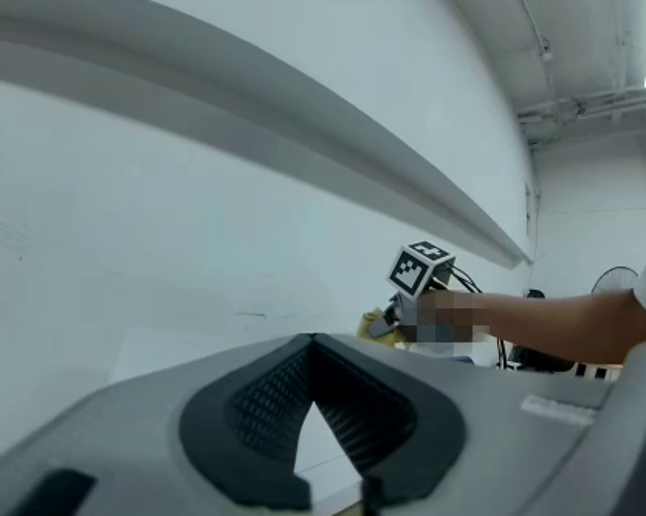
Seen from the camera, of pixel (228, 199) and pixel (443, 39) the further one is pixel (443, 39).
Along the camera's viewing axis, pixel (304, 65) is 36.8 cm out.
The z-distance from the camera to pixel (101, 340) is 33.6 cm.
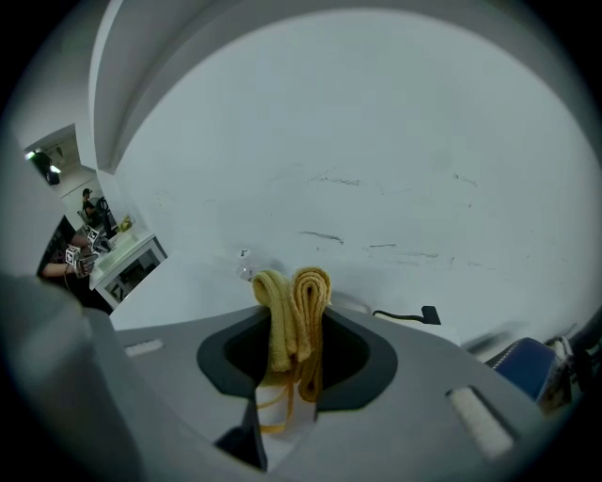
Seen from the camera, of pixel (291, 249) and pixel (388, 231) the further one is pixel (291, 249).
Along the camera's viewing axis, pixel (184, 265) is 63.4 cm out.
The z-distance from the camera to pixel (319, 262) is 28.1 cm.
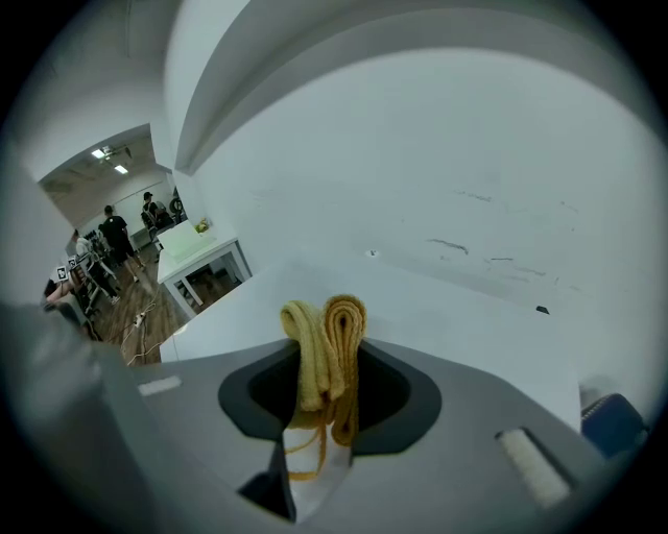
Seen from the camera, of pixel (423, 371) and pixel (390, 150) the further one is pixel (390, 150).
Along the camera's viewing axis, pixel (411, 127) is 20.3 cm out.
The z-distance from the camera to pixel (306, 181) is 40.1 cm.
